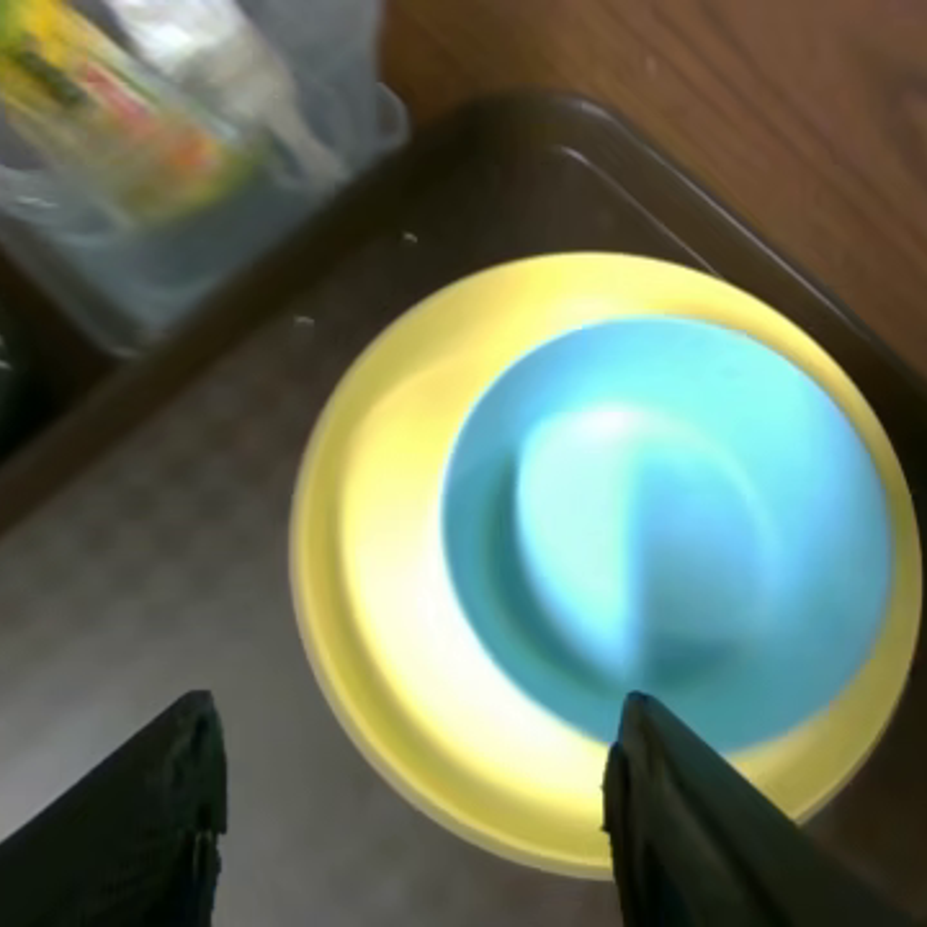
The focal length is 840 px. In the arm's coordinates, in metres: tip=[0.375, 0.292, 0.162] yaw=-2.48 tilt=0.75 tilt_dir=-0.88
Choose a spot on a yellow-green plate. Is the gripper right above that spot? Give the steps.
Yellow-green plate: at (477, 755)
Going straight down, the gripper lands at: (425, 747)
Gap right in the image ≈ 0.015 m
Gap up in the image ≈ -0.003 m
Image right, in the arm's axes = (cos(yaw), sin(yaw)) = (cos(-2.48), sin(-2.48)) = (-0.789, -0.614)
Image up, in the arm's axes = (-sin(yaw), cos(yaw)) = (0.614, -0.789)
Move = gap right × image right + gap up × image up = 0.015 × (-0.789, -0.614) + (-0.003) × (0.614, -0.789) = (-0.014, -0.007) m
Goal = tip + move = (0.375, 0.292) + (-0.014, -0.007) = (0.361, 0.285) m
Length of the move = √((-0.014)² + (-0.007)²) = 0.016 m
Lined up (within 0.02 m)? 0.016 < 0.02, so yes
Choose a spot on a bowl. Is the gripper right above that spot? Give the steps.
Bowl: at (665, 524)
Going straight down, the gripper lands at: (425, 747)
Gap right in the image ≈ 0.073 m
Gap up in the image ≈ 0.065 m
Image right, in the arm's axes = (cos(yaw), sin(yaw)) = (cos(-2.48), sin(-2.48)) = (-0.789, -0.614)
Image up, in the arm's axes = (-sin(yaw), cos(yaw)) = (0.614, -0.789)
Move = gap right × image right + gap up × image up = 0.073 × (-0.789, -0.614) + 0.065 × (0.614, -0.789) = (-0.018, -0.096) m
Goal = tip + move = (0.375, 0.292) + (-0.018, -0.096) = (0.357, 0.196) m
Length of the move = √((-0.018)² + (-0.096)²) = 0.098 m
Lined up (within 0.02 m)? 0.098 ≥ 0.02, so no
